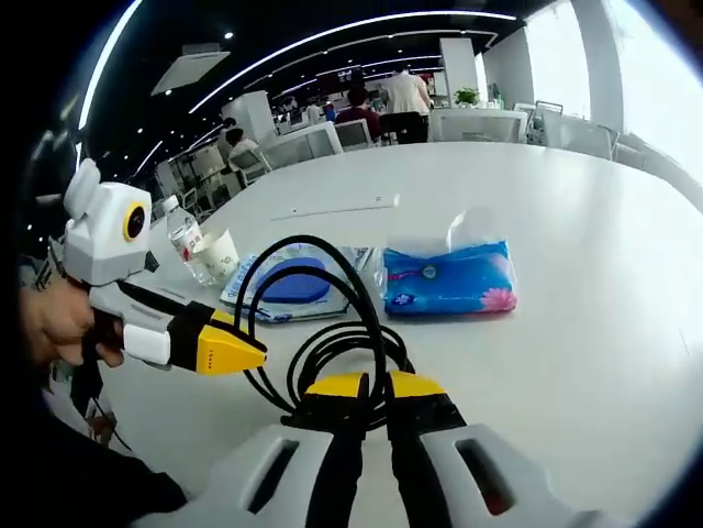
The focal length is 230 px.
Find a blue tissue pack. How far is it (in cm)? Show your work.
Location: (469, 279)
Edge pixels: (446, 253), (451, 313)
Size in the image = sqrt((451 - 446)^2 + (313 - 253)^2) = 60 px
Physical size ≈ 6.0 cm
Distance from the camera = focal length * physical size / size in the image = 230 * 6.0 / 60 = 23.0 cm
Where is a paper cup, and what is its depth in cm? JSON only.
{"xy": [215, 252], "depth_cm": 30.4}
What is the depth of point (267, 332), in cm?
25.9
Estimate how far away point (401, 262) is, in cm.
24.2
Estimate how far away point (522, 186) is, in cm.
42.8
